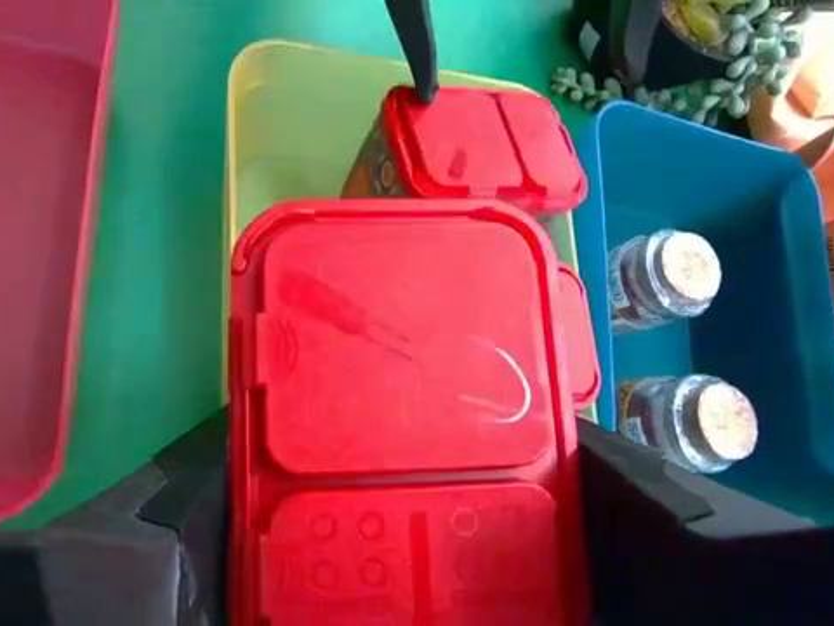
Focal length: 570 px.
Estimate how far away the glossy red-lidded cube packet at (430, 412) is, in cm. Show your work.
Actual span ≈ 4.6 cm
Edges: (231, 412), (574, 412)
Span in pixels = 574 - 231 = 343 px
Distance = focal length × actual span / span in pixels = 570 × 4.6 / 343 = 7.6 cm
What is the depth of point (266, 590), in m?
0.07
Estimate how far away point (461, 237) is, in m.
0.08
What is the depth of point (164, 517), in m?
0.06
